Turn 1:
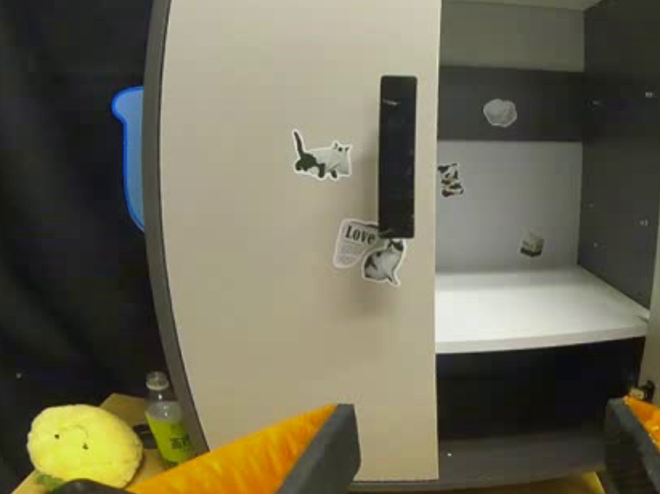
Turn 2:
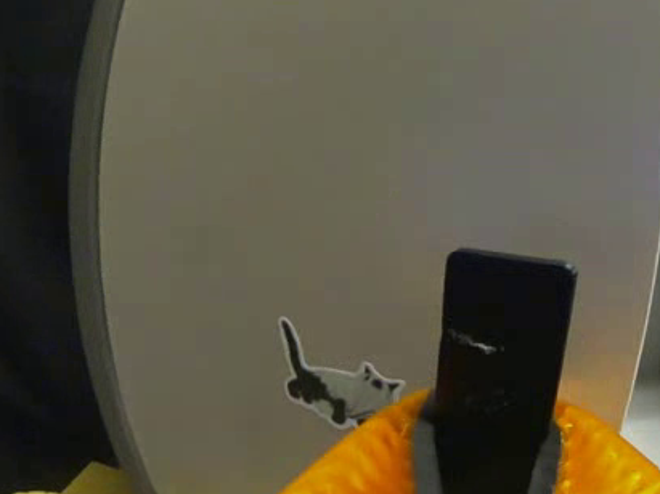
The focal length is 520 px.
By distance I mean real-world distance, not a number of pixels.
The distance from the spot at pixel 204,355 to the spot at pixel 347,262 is 0.08 meters.
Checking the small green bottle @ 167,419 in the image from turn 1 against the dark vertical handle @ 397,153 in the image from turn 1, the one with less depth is the dark vertical handle.
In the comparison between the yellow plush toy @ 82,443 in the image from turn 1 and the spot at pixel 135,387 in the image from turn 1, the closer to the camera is the yellow plush toy @ 82,443 in the image from turn 1.
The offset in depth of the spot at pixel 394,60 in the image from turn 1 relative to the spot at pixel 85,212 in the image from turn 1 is -0.43 meters.
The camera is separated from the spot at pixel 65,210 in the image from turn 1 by 0.84 meters.
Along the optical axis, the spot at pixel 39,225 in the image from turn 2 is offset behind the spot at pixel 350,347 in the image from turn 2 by 0.46 meters.
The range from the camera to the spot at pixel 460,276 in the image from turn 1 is 0.72 meters.
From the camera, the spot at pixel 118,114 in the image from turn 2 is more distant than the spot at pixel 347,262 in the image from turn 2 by 0.04 meters.
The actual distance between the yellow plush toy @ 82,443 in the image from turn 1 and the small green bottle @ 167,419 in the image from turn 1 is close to 0.15 meters.
